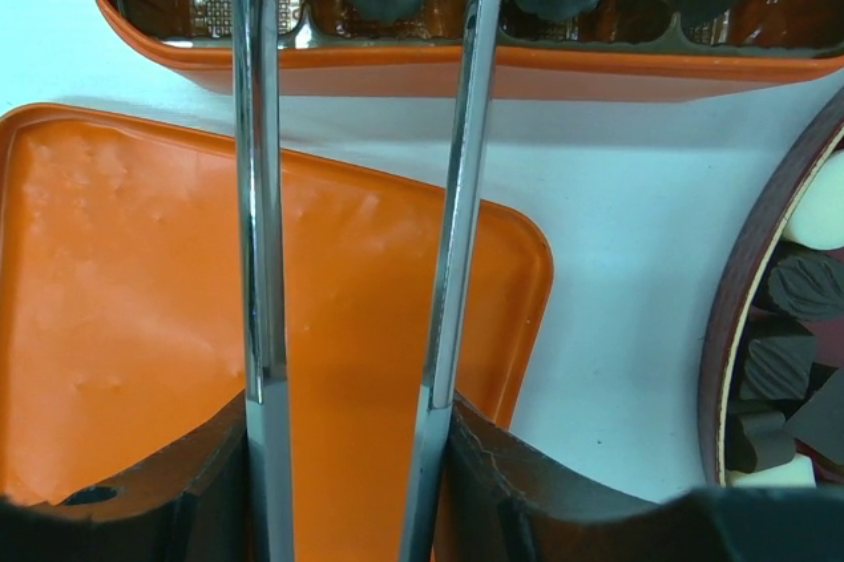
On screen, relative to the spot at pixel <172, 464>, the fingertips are higher.
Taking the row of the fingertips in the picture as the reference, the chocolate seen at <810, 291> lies above it.
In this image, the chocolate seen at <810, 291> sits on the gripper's right.
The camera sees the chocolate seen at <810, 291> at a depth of 7.1 inches.
